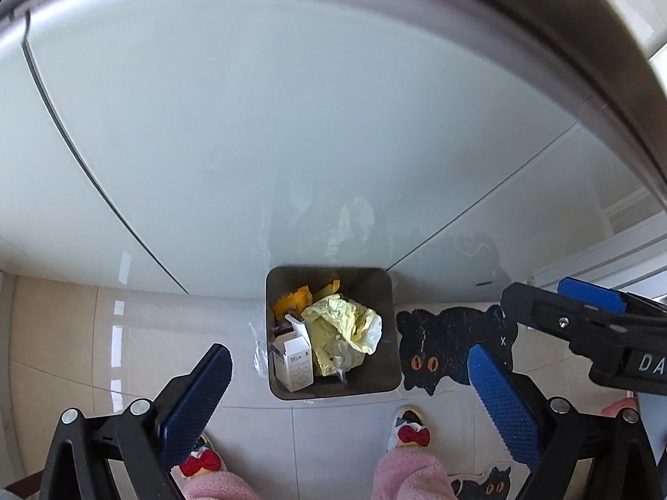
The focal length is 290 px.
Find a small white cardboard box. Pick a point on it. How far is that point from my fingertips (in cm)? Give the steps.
Where the fingertips would meet: pixel (350, 338), depth ≈ 13.1 cm
Small white cardboard box: pixel (295, 359), depth ≈ 40.1 cm
Forward = object depth − fingertip depth = 40.1 − 13.1 = 27.0 cm
Right of the fingertips ≈ -8.1 cm
Down from the fingertips ≈ 10.5 cm
Total distance = √(forward² + right² + down²) = √(27.0² + (-8.1)² + 10.5²) = 30.1 cm
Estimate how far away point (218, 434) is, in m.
0.598
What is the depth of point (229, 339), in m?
0.688
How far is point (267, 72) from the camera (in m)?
0.128
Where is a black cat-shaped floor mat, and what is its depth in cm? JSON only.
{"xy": [451, 347], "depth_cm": 87.2}
